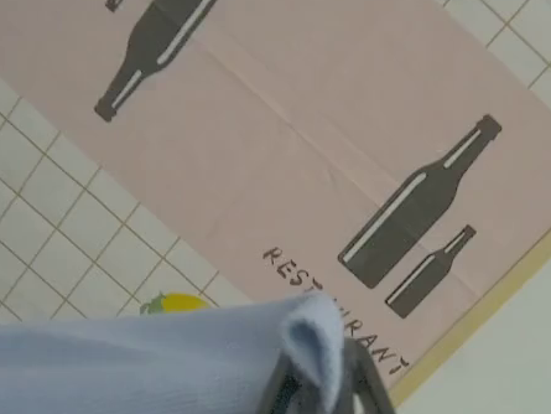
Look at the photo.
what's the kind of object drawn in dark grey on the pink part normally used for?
holding drinks
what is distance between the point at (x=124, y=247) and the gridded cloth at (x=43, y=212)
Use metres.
0.086 m
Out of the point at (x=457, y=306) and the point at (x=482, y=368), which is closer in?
the point at (x=457, y=306)
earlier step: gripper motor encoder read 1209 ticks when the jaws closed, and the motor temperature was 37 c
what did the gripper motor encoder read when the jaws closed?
the encoder read 1209 ticks when the jaws closed.
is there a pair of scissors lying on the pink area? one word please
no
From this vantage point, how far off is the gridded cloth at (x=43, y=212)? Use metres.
0.606 m
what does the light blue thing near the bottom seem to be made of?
soft fabric
